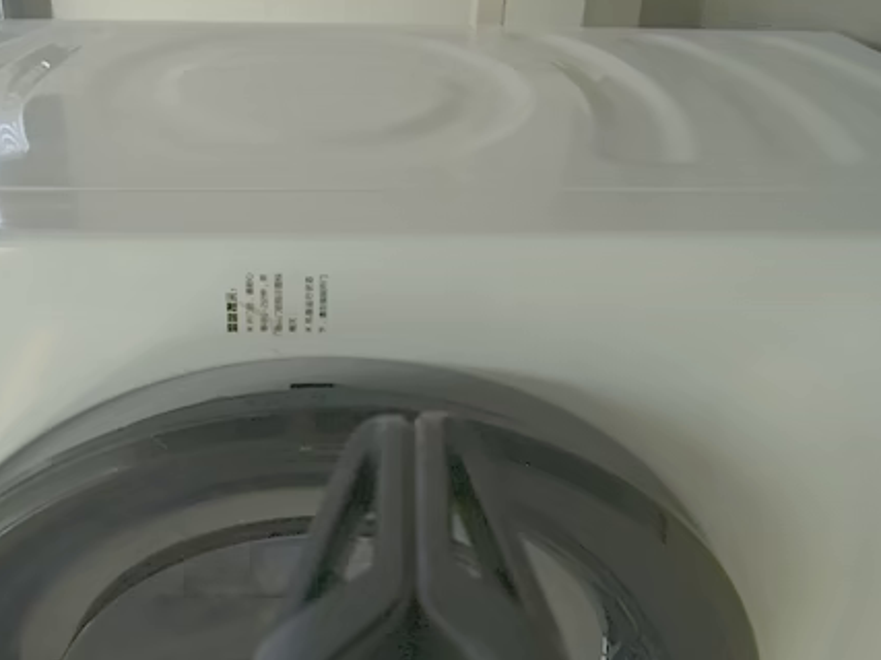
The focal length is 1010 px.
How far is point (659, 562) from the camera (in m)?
0.47
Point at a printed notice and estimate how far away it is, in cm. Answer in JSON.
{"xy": [275, 308], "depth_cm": 43.7}
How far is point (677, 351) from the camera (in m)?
0.46
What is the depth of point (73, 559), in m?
0.47
